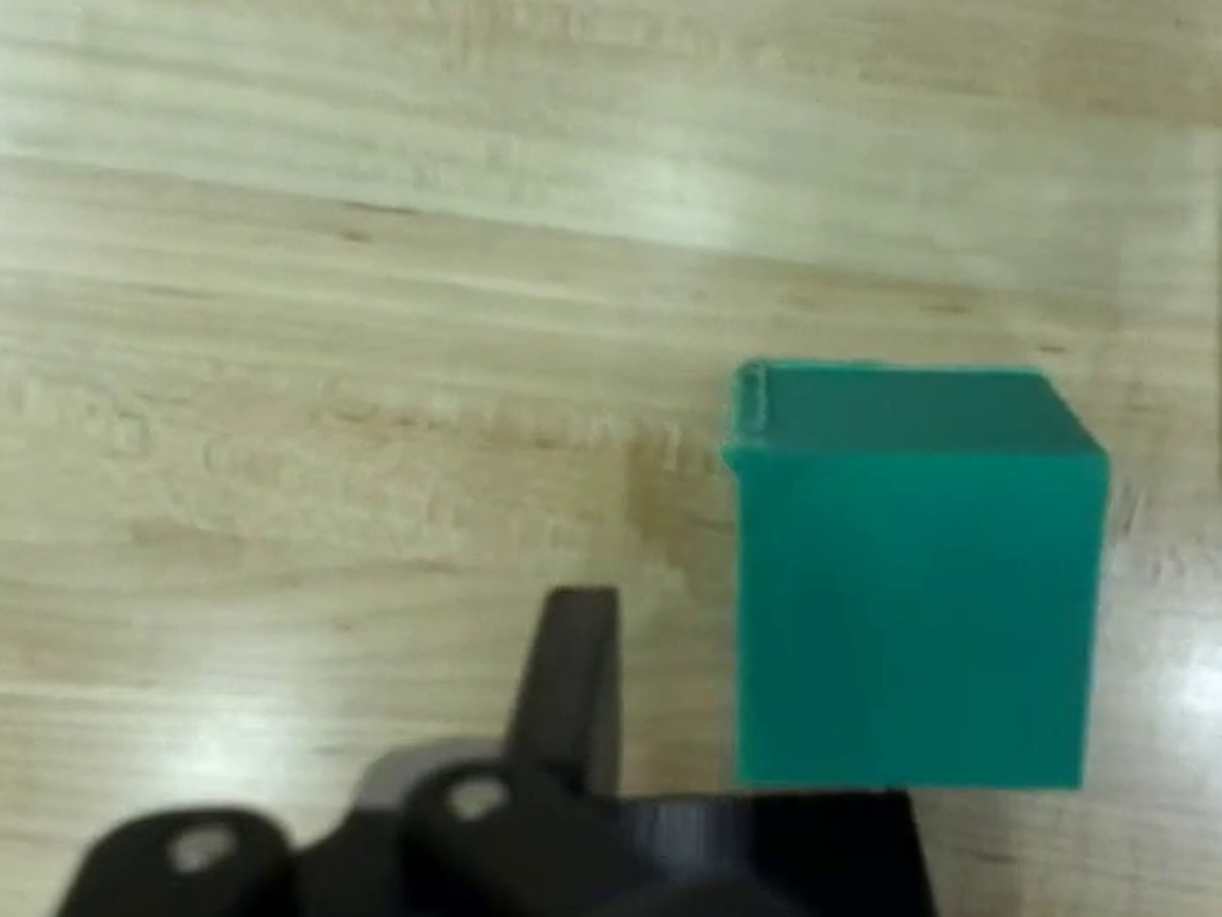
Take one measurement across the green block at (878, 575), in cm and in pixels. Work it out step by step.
Physical size ≈ 4.3 cm
Opposite edges: (740, 572), (1096, 581)
Size in the image = √((1096 - 740)² + (581 - 572)²) = 356 px
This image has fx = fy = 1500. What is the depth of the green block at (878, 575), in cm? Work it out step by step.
Depth = focal length · physical size / size in the image = 1500 · 4.3 / 356 = 18.1 cm
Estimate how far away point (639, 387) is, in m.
0.22
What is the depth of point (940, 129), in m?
0.21
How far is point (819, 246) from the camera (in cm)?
21.6
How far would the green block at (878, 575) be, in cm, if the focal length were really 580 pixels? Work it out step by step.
Depth = focal length · physical size / size in the image = 580 · 4.3 / 356 = 7.0 cm
